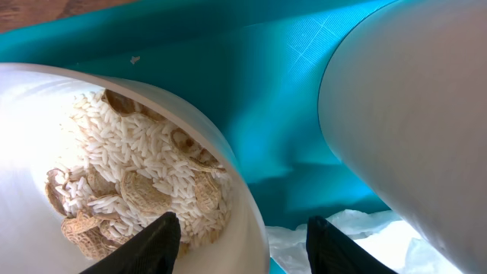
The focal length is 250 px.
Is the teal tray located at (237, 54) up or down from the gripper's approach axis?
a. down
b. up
b
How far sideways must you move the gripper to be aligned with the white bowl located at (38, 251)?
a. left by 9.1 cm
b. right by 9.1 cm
a
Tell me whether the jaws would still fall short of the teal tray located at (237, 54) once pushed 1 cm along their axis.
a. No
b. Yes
b
